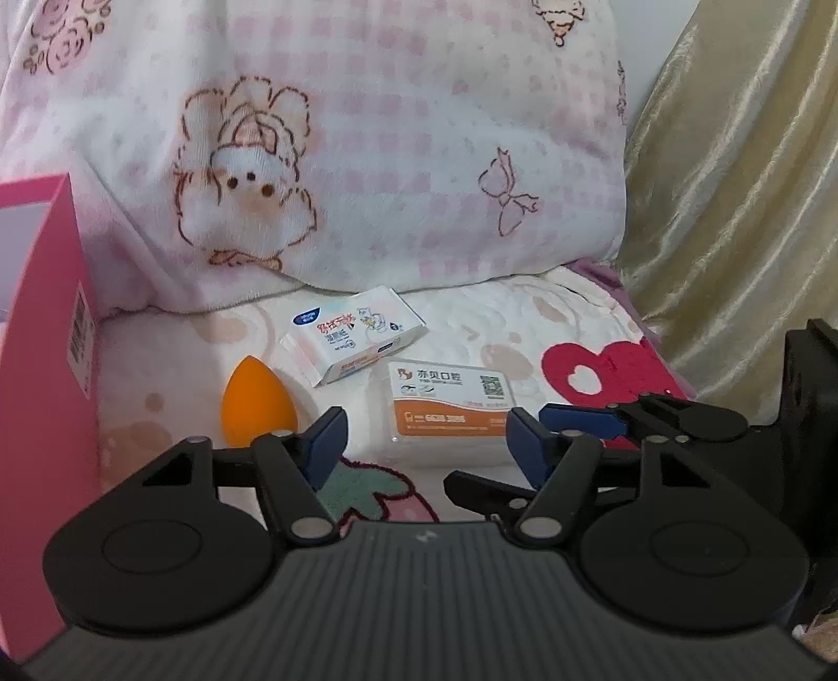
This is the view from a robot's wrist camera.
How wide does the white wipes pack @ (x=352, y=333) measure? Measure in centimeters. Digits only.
4.8
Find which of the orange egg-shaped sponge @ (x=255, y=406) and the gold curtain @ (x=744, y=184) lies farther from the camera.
gold curtain
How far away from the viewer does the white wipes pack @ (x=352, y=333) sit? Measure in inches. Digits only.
9.5
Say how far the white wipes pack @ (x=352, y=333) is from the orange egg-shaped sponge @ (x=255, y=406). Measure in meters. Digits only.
0.086
